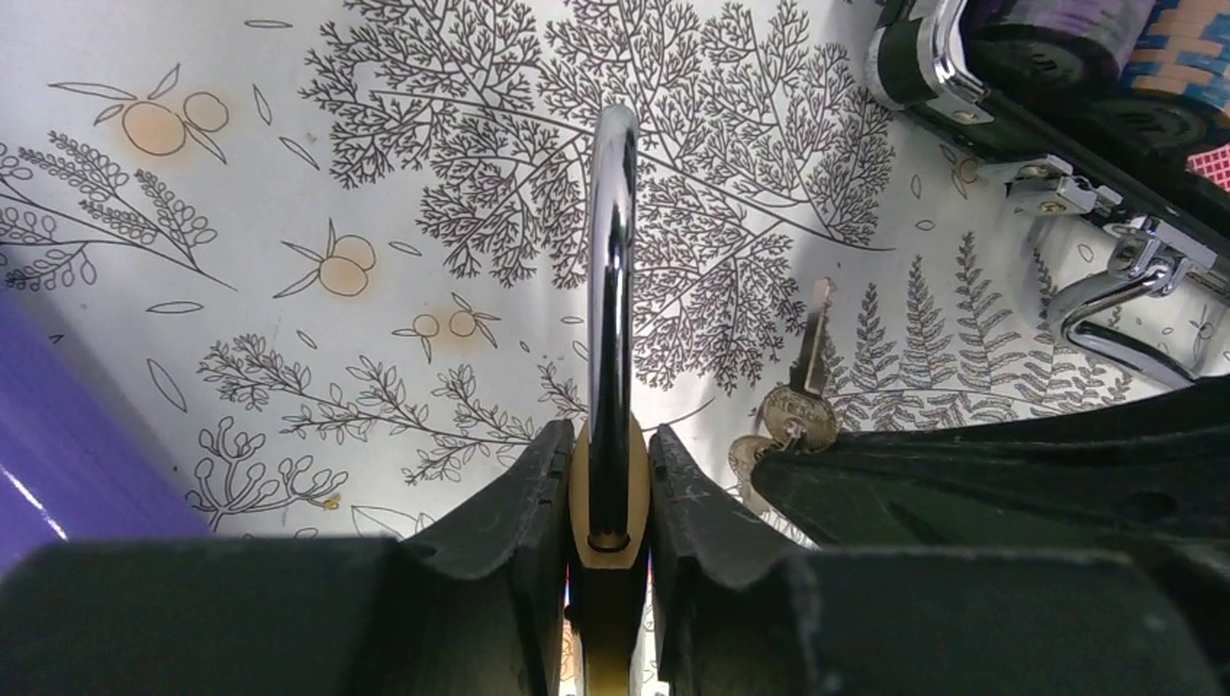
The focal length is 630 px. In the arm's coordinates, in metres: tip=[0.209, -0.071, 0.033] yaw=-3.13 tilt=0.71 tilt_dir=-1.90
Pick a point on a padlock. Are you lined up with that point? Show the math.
Padlock: pixel (609, 500)
Where the gripper would land if lowered straight down: (584, 404)
Error right in the picture: about -0.013 m (as if seen from straight overhead; perspective puts the point's pixel right of the landing spot)
Error up in the picture: about 0.006 m (as if seen from straight overhead; perspective puts the point's pixel below the landing spot)
Picture right, in the arm's axes = (cos(yaw), sin(yaw)) = (cos(-3.13), sin(-3.13)) = (-1.000, -0.012)
Picture up, in the arm's axes = (-sin(yaw), cos(yaw)) = (0.012, -1.000)
Move = error right * picture right + error up * picture up = -0.013 * (-1.000, -0.012) + 0.006 * (0.012, -1.000) = (0.013, -0.006) m
New position = tip + move = (0.209, -0.071) + (0.013, -0.006) = (0.222, -0.077) m
Distance to move = sqrt(0.013^2 + (-0.006)^2) = 0.014 m
Lined up (within 0.02 m)? 0.014 < 0.02, so yes
